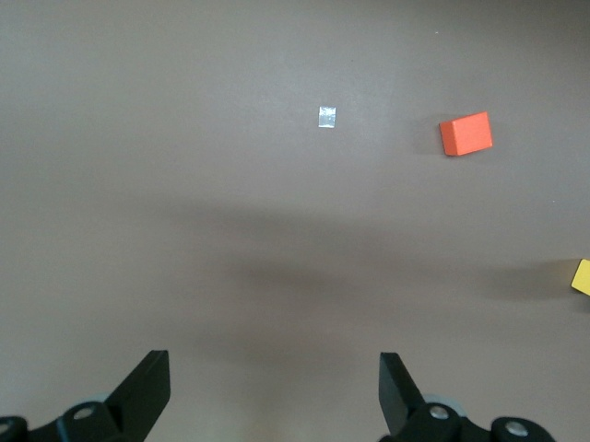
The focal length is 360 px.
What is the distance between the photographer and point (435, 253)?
576 millimetres

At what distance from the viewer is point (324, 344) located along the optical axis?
0.616 m

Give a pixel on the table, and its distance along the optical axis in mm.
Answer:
(275, 387), 638 mm

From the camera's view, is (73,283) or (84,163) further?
(73,283)

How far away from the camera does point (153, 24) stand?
20.04 inches

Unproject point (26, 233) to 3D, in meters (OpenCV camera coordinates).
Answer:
(-0.448, 0.014, 0.584)

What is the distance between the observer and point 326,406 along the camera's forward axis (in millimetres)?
645

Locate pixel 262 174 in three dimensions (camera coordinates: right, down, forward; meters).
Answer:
(-0.055, -0.078, 0.554)

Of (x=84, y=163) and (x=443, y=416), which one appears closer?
(x=443, y=416)

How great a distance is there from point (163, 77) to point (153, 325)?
0.406m

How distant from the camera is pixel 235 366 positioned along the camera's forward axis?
631 mm

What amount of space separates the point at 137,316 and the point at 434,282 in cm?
50.6

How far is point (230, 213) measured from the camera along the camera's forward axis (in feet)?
1.865

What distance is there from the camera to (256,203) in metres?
0.565

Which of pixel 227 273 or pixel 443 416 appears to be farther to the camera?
pixel 227 273

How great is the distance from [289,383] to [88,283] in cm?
38.8

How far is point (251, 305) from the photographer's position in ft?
1.979

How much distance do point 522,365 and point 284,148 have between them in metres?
0.552
